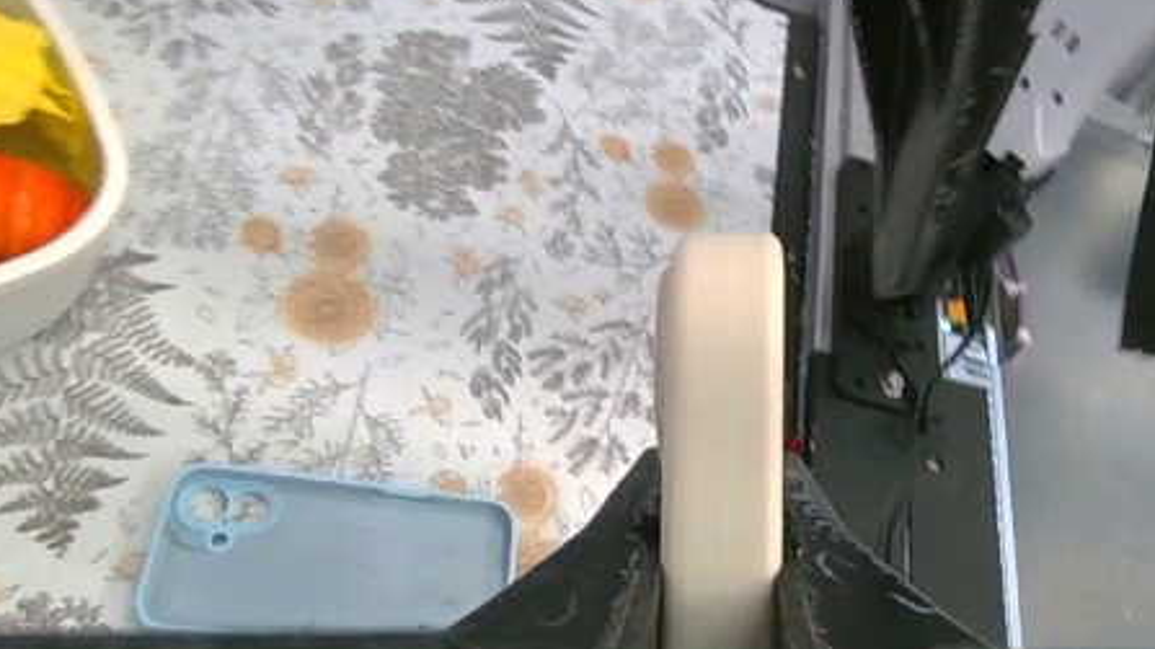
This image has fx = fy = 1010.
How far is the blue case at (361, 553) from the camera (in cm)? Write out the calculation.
Actual size ≈ 15.1 cm
Edge pixels: (153, 545), (512, 559)
Size in the image = √((512 - 153)² + (559 - 545)²) = 359 px
Distance = focal length · actual size / size in the image = 1010 · 15.1 / 359 = 42.5 cm
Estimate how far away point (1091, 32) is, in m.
0.480
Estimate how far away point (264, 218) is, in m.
0.530
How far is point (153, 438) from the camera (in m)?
0.450
